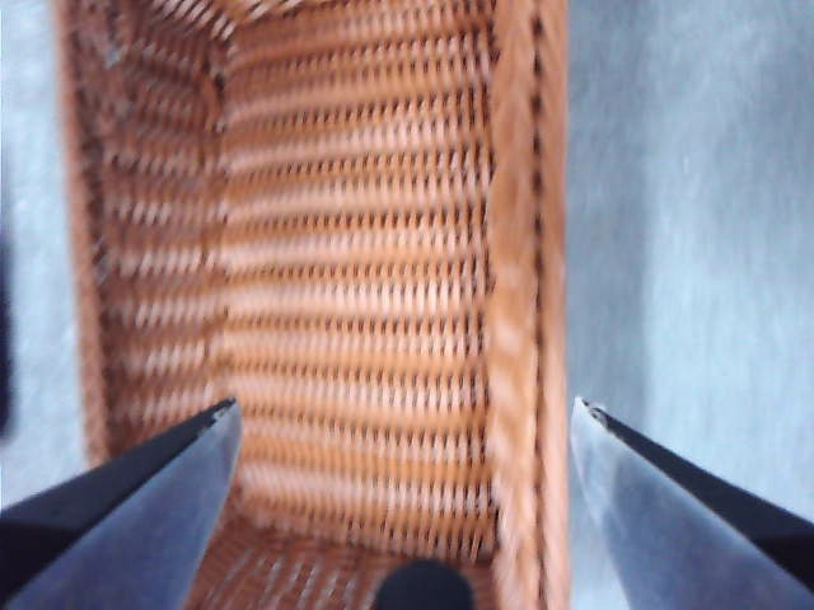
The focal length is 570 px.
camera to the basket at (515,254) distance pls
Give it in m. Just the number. 0.173
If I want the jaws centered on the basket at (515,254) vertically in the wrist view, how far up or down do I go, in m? up: 0.024
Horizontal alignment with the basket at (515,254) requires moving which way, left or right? right
